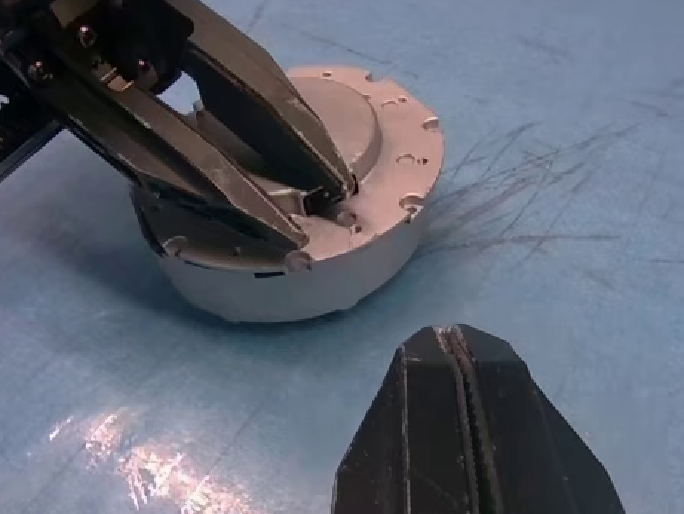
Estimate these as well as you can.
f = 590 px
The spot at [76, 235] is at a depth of 221 millimetres.
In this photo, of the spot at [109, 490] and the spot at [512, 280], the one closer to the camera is the spot at [109, 490].
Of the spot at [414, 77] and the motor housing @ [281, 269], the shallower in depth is the motor housing @ [281, 269].
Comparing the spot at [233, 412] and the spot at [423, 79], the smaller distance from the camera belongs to the spot at [233, 412].
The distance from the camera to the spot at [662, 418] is 145 millimetres.
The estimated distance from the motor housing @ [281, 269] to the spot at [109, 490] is 74 millimetres.
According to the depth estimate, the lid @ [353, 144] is 173 millimetres from the camera.
